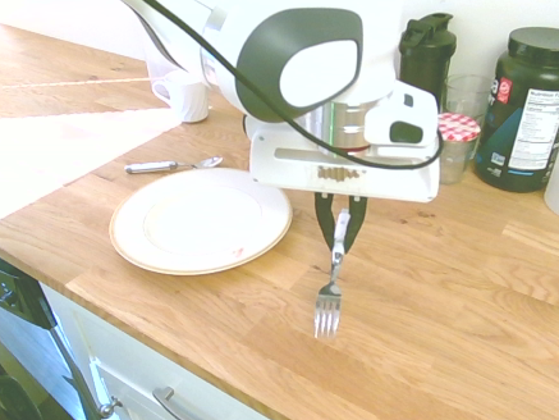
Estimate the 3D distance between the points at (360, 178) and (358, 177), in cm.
0.2
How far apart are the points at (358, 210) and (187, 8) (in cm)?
27.2
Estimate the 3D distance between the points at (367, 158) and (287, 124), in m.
0.086
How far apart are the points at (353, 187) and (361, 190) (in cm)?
0.9
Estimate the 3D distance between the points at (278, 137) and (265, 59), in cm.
16.5
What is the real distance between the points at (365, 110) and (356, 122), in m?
0.013
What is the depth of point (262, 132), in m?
0.499
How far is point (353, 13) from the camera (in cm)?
35.9
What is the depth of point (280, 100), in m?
0.357
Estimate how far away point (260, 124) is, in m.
0.496
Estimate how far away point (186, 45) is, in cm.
38.3
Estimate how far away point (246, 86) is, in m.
0.348
